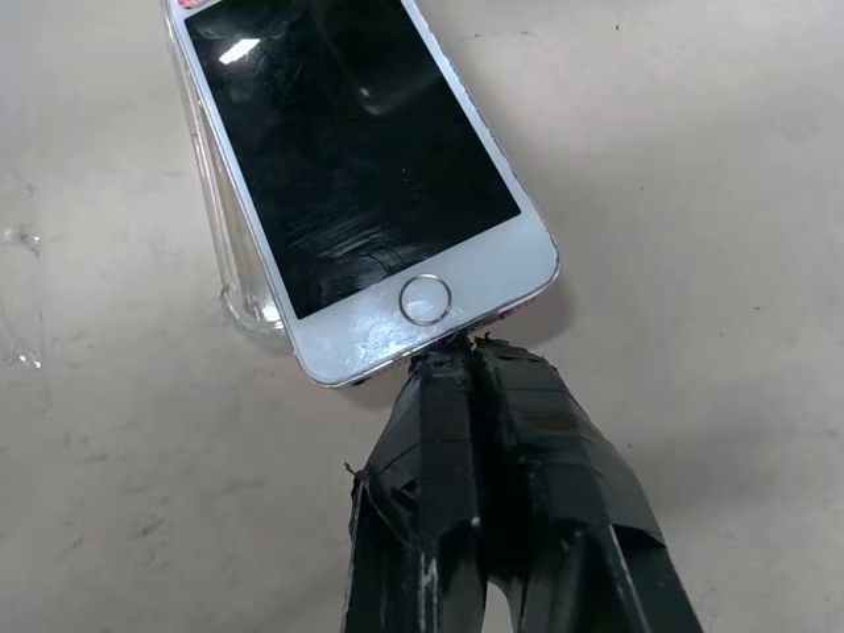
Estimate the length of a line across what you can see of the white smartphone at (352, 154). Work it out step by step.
Actual span ≈ 5.5 cm
Opposite edges: (240, 200), (474, 106)
Span in pixels = √((474 - 240)² + (200 - 106)²) = 252 px
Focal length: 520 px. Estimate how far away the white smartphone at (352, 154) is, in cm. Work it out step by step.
Distance = focal length × actual span / span in pixels = 520 × 5.5 / 252 = 11.3 cm
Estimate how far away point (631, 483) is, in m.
0.063
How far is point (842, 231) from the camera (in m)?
0.119
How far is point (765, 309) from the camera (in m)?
0.115
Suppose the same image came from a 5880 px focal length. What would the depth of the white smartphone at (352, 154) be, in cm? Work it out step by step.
Distance = focal length × actual span / span in pixels = 5880 × 5.5 / 252 = 128.3 cm
